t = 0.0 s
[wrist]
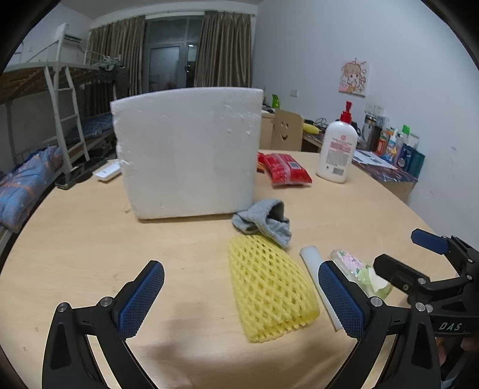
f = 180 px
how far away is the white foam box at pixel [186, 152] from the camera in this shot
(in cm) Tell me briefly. About 19.2 cm.
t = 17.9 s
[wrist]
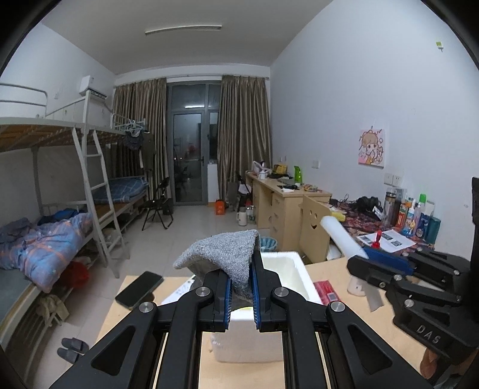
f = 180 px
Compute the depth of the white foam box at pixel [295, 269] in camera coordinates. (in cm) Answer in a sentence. That's 33.5 cm.
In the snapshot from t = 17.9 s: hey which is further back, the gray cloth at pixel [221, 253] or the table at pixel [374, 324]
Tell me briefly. Looks like the table.
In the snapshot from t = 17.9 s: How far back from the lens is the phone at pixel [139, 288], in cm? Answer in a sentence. Its depth is about 43.8 cm.
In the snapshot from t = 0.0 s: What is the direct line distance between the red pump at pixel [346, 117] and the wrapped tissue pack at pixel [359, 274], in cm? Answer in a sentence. They're about 33.4 cm apart.
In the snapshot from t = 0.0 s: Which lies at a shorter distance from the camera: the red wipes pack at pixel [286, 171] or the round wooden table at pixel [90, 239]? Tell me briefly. The round wooden table, I think.
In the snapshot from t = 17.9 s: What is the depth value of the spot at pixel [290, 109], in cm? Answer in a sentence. That's 258.2 cm.
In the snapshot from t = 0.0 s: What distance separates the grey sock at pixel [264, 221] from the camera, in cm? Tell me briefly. Somewhere near 18.8 cm.
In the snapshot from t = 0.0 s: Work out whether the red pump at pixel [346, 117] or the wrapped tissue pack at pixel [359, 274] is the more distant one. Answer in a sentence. That would be the red pump.
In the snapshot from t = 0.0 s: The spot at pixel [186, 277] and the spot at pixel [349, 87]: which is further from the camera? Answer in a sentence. The spot at pixel [349, 87] is further away.
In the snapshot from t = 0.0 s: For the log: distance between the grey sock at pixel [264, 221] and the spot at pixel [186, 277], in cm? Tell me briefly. Roughly 9.9 cm in a straight line.
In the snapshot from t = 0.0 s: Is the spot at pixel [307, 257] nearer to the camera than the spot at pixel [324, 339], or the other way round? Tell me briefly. The spot at pixel [324, 339], I think.
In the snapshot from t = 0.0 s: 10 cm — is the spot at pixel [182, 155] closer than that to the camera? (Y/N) N
